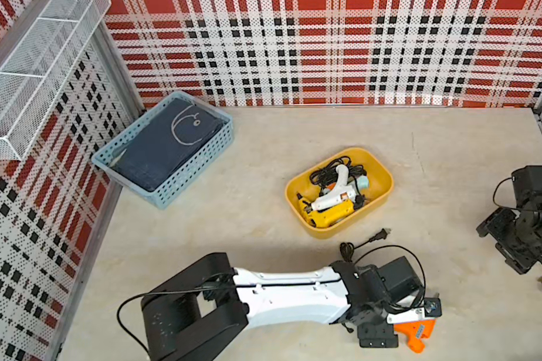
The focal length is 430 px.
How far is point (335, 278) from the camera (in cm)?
60.2
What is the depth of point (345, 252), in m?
0.944
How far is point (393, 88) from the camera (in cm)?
126.6
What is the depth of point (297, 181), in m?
1.010
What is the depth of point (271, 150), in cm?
116.2
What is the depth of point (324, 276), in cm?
59.0
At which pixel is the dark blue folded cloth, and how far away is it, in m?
(182, 126), 1.093 m
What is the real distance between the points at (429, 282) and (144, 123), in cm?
80.2
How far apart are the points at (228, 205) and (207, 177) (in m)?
0.100
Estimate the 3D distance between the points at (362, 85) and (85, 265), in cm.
84.4
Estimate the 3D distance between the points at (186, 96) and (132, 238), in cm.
39.6
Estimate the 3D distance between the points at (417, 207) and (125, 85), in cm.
83.8
